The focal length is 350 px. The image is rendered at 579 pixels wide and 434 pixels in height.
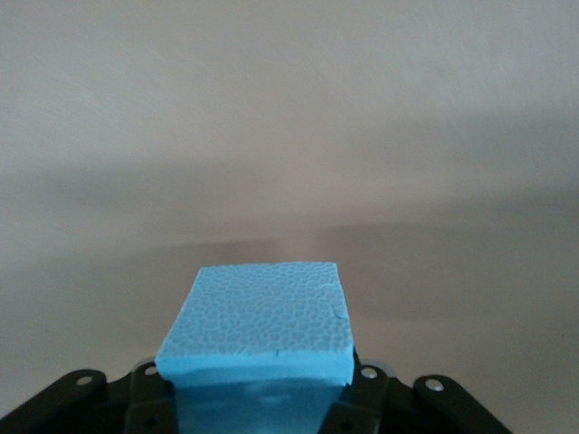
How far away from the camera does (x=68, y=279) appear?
239 mm

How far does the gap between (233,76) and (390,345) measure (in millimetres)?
204

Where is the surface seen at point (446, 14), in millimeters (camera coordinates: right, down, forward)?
(84, -113, 189)

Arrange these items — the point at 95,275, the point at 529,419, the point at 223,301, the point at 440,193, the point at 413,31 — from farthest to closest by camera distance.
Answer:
the point at 529,419
the point at 95,275
the point at 440,193
the point at 413,31
the point at 223,301

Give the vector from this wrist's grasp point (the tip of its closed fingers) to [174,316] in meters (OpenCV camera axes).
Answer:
(-0.072, 0.005, 0.080)

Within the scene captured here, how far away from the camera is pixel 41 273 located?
0.781ft

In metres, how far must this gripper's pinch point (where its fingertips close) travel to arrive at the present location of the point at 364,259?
0.09

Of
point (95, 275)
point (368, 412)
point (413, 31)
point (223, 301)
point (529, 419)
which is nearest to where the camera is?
point (368, 412)

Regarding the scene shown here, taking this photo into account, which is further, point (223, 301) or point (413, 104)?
point (413, 104)

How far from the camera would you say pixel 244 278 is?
0.460 feet

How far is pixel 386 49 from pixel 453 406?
177mm

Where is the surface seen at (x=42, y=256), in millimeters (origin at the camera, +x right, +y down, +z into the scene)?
(-169, 24, 235)

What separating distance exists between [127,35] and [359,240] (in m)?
0.18

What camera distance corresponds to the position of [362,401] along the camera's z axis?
0.10m

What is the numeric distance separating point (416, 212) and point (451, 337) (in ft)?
0.32

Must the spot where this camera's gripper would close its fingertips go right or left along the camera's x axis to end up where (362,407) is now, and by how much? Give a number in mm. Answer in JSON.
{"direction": "right", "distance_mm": 29}

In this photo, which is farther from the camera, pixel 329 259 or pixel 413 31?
pixel 329 259

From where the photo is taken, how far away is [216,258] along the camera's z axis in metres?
0.23

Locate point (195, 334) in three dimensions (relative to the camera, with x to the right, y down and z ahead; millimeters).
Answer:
(-30, 36, 109)

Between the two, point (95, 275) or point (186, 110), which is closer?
point (186, 110)

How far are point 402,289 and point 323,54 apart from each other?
155 millimetres

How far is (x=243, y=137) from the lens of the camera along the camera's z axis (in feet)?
0.69

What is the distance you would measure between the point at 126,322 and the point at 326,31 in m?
0.23

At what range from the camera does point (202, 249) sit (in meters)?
0.23

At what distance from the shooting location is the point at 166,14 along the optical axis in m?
0.19

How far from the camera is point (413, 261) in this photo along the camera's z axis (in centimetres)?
22.9

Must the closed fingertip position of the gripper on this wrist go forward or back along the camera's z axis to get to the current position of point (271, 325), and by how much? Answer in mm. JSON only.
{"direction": "back", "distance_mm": 53}
